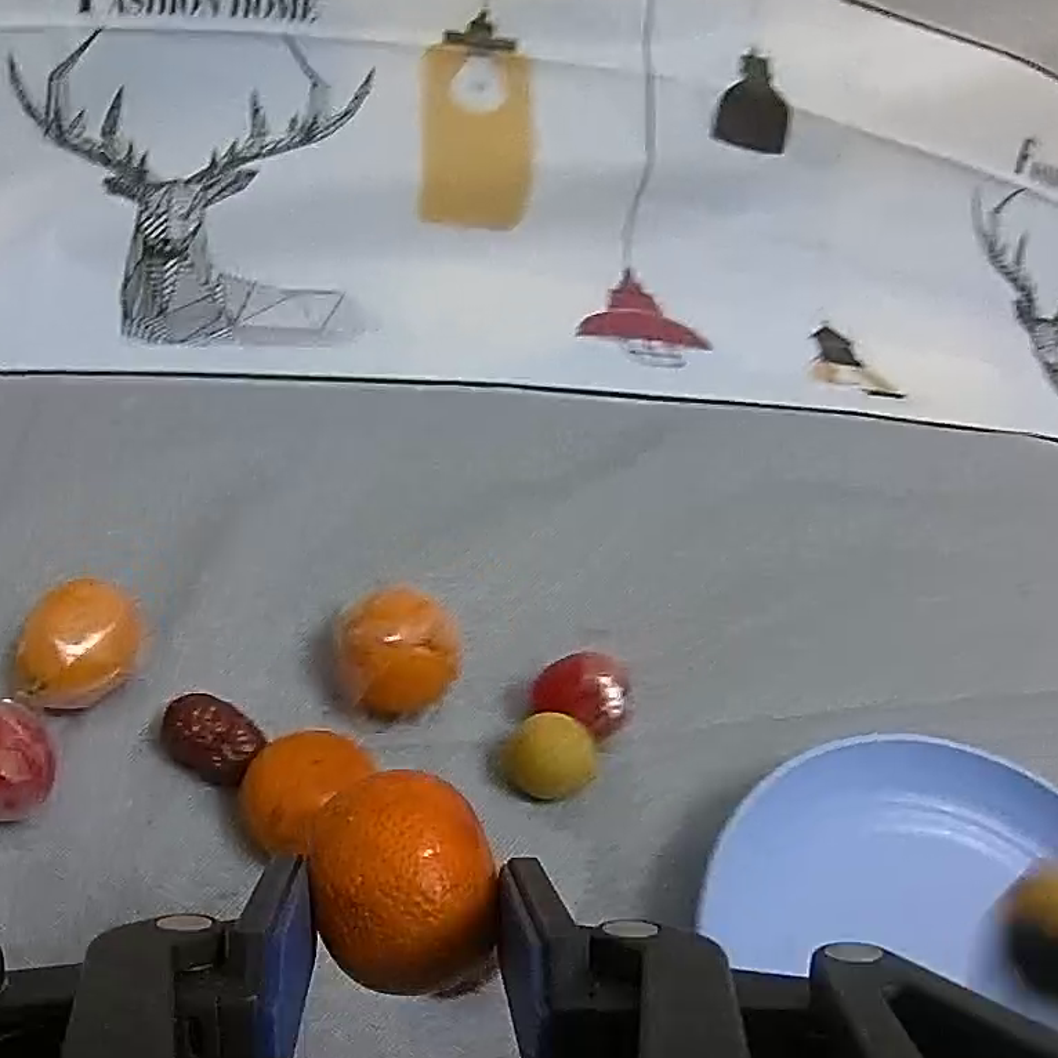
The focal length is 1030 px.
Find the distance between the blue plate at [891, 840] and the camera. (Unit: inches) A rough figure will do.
Roughly 12 inches from the viewpoint.

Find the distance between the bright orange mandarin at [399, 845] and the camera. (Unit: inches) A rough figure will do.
Roughly 6 inches from the viewpoint.

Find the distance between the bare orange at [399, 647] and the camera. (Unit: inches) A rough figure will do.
Roughly 12 inches from the viewpoint.

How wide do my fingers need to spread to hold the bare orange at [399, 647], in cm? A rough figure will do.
I'd estimate 4 centimetres.

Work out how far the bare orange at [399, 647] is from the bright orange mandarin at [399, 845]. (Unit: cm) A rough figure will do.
17 centimetres

